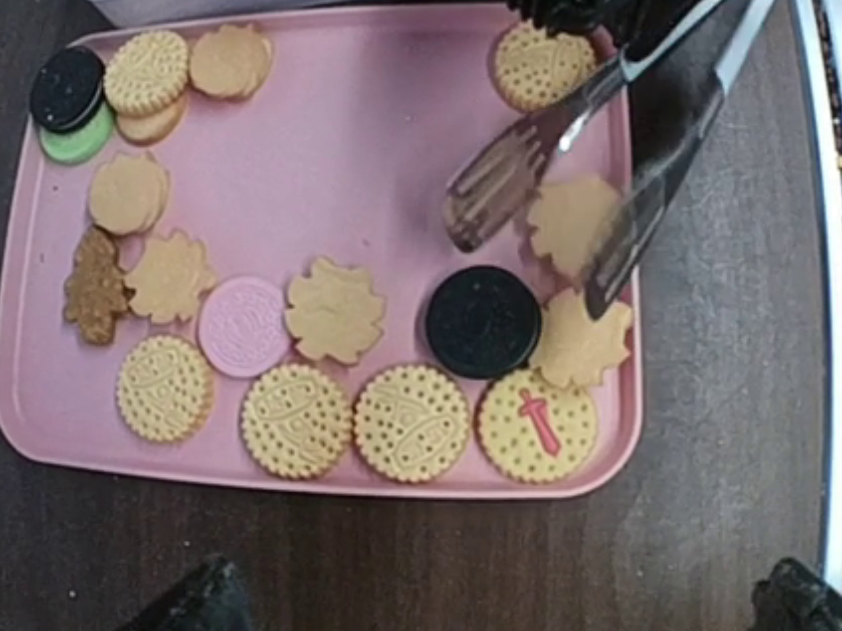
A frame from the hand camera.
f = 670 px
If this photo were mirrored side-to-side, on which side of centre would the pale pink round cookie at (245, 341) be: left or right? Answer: right
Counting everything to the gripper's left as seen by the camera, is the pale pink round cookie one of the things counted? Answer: yes
